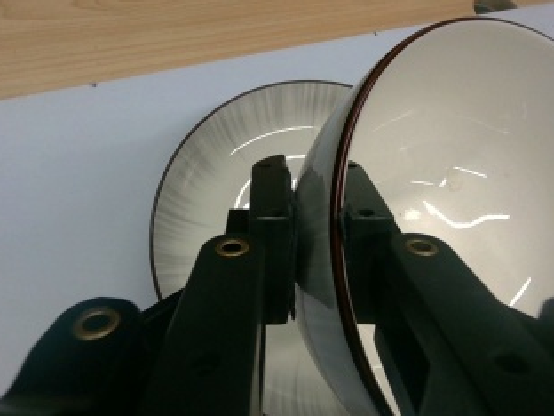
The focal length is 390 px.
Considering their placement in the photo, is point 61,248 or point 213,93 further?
point 213,93

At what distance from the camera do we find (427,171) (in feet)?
0.479

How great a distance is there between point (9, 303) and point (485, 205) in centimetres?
22.0

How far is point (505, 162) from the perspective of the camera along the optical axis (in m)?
0.142

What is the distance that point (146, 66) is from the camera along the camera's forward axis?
0.267 meters

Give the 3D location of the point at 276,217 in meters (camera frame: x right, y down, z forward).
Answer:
(0.000, 0.002, 0.084)

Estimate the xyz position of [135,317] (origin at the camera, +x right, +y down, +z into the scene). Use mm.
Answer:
(-22, 17, 61)

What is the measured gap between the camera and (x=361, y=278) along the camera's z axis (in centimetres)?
8.0

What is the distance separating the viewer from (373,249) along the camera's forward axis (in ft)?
0.258

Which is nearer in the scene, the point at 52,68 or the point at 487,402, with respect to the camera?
the point at 487,402

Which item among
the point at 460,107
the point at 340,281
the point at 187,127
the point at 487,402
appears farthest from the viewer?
the point at 187,127

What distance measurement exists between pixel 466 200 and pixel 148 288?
157mm

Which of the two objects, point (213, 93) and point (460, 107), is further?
point (213, 93)

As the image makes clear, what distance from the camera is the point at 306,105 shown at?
0.739 feet

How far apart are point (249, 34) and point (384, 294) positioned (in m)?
0.268

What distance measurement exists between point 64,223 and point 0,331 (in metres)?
0.058

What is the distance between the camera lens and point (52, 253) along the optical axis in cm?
19.9

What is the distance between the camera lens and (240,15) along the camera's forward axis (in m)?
0.297

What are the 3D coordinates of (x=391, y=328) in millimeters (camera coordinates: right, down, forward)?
(21, 22, 71)

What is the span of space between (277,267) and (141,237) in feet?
0.484

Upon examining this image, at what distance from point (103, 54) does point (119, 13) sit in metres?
0.038

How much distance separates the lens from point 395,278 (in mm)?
69

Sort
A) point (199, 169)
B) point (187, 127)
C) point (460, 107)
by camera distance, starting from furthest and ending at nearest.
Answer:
point (187, 127) → point (199, 169) → point (460, 107)
